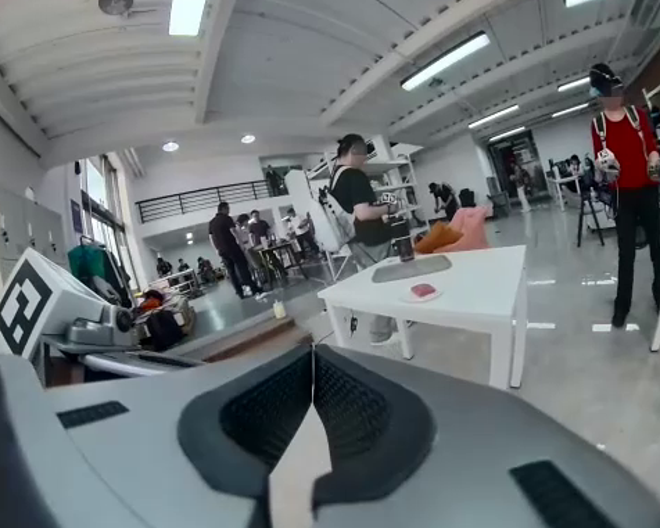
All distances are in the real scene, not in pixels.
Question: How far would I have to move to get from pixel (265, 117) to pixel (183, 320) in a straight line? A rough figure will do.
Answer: 3.0m

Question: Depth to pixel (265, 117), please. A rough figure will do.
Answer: 2.5m

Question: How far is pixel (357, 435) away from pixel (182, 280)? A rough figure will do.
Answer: 5.9m

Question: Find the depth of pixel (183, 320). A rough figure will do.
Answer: 2.3m

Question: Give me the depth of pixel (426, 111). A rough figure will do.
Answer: 3.3m

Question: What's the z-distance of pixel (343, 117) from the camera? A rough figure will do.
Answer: 3.2m

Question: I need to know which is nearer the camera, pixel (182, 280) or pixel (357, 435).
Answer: pixel (357, 435)

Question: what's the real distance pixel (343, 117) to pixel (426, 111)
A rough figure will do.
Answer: 1.7m

